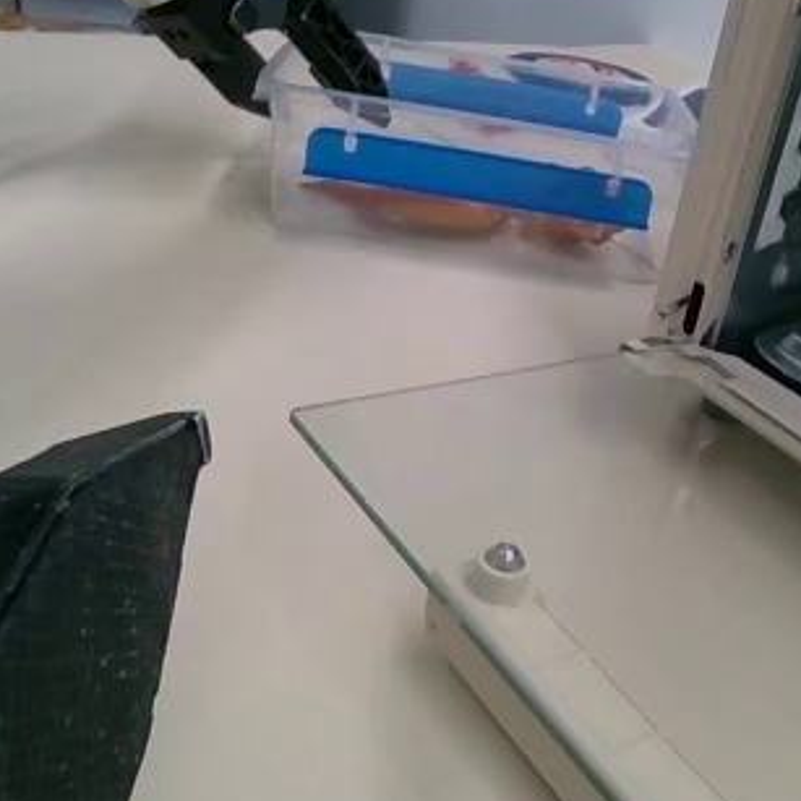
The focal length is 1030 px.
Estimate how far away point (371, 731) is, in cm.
22.6
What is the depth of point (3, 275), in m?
0.383
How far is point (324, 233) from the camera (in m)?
0.460
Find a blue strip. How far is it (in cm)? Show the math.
Location: (384, 163)
Endpoints: (309, 149), (652, 206)
Size in the image = sqrt((652 - 309)^2 + (206 - 149)^2) = 348 px
Actual size: about 14.8 cm
Distance = focal length * actual size / size in the image = 1030 * 14.8 / 348 = 43.8 cm
